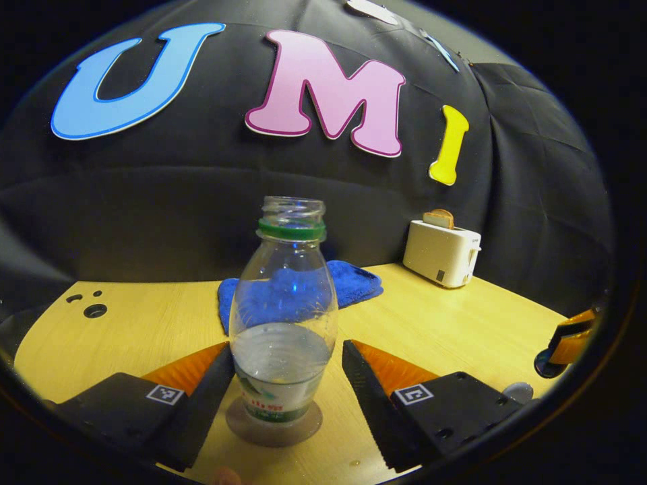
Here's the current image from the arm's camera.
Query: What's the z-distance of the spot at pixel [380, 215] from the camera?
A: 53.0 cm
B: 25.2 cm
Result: A
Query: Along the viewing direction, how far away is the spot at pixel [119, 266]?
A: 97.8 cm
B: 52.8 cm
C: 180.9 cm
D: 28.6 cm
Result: D
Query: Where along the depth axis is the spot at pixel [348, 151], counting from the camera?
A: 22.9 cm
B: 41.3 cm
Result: B
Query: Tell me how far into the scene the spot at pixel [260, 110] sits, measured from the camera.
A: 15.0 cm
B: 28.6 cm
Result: B
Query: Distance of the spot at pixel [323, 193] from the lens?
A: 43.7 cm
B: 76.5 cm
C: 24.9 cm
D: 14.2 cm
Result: A
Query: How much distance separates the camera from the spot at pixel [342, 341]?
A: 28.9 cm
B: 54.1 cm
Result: A
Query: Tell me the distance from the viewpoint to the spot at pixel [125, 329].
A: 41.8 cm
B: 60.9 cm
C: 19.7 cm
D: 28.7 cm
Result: C
